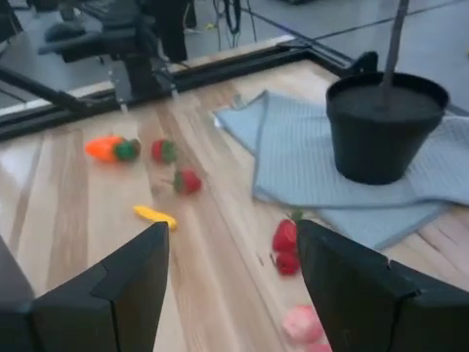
In this wrist-cam shot, is the large strawberry at <164, 147> right of the fingers? Write 1 for yes and 0 for no.
0

In gripper-forward terms, how far away is the large strawberry at <164, 147> from the tips?
14.3 inches.

The dark stem, left or right of the fingertips, and how much?
7.2 inches to the right.

